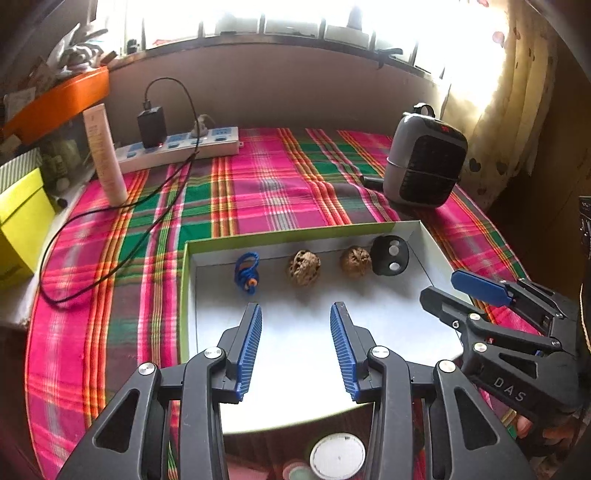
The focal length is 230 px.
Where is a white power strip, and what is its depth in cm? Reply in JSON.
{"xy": [177, 150], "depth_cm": 30.6}
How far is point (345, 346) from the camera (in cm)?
8.4
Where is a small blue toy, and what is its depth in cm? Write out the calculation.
Pixel: (246, 272)
Edge pixels: (246, 252), (246, 292)
Apparent size = 292 - 252 = 40 px
Real size ≈ 3.3 cm
Distance from the camera = focal length * real size / apparent size = 230 * 3.3 / 40 = 19.0 cm
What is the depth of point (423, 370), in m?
0.067
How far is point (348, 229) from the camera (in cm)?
20.9
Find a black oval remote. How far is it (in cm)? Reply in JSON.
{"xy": [390, 256], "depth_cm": 20.8}
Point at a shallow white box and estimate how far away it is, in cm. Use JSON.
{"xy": [417, 229], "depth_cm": 23.0}
